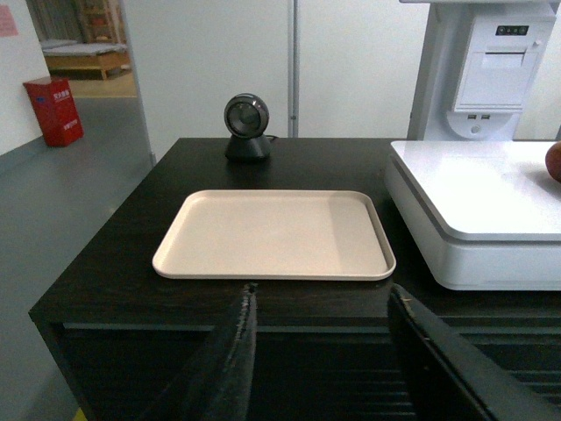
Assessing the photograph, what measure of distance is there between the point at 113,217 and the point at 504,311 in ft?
1.803

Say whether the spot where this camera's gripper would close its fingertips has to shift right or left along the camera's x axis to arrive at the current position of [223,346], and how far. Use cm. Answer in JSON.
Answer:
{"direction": "left", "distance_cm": 2.3}

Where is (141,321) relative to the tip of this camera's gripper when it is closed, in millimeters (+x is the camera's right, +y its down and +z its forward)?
(-170, 90, 283)

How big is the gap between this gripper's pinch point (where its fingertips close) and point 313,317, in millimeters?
290

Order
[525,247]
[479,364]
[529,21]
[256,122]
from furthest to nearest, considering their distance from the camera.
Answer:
[256,122] → [529,21] → [525,247] → [479,364]

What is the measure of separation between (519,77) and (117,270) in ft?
2.226

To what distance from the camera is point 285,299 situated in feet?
1.313

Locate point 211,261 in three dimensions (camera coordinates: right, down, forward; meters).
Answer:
(-0.100, 0.056, 0.454)

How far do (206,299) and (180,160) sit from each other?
43.9 centimetres

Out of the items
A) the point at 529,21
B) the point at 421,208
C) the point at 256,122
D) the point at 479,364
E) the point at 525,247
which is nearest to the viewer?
the point at 479,364

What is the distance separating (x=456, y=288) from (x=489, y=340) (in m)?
0.064

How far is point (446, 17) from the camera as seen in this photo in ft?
1.890

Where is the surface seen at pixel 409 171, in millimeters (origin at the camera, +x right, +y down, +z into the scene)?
(166, -65, 488)

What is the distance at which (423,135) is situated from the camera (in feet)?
2.209

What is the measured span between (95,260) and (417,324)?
473 millimetres

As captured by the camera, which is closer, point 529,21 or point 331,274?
point 331,274

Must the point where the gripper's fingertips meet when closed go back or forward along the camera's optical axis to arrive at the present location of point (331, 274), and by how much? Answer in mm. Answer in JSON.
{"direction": "forward", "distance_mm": 320}

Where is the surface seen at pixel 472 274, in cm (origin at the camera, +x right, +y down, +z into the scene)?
(19.4, 6.0, 37.2)

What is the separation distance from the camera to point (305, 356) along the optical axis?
39.4cm

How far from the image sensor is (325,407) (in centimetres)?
44.2

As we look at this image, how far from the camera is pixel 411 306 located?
85mm

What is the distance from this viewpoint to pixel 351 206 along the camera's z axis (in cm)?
57.4

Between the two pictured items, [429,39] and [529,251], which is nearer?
[529,251]

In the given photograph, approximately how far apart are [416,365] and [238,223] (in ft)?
1.543

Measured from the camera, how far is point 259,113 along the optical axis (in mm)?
710

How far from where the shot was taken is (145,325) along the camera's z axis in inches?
15.34

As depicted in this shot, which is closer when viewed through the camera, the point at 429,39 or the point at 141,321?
the point at 141,321
